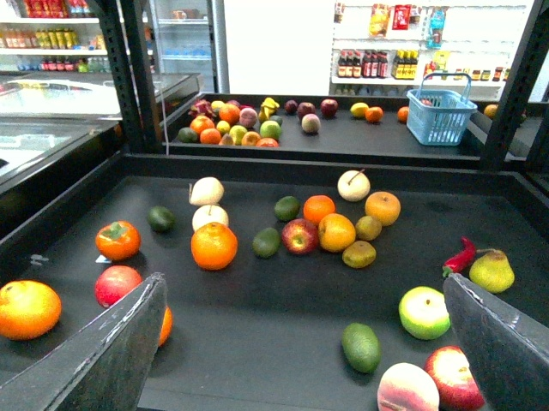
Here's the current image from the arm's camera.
Distance (the red apple located at x=299, y=235, the shelf located at x=258, y=343) - 26.0 centimeters
Distance (the lemon located at x=336, y=232, the spot at x=253, y=265) - 19.7 centimeters
Distance (the spot at x=172, y=346, the spot at x=438, y=399) - 41.0 centimeters
Distance (the spot at x=24, y=173, the spot at x=500, y=158) - 131.8 centimeters
Distance (the spot at x=407, y=219, the spot at x=413, y=364) - 43.1 centimeters
lens-to-red apple located at x=299, y=235 distance - 75.8 centimeters
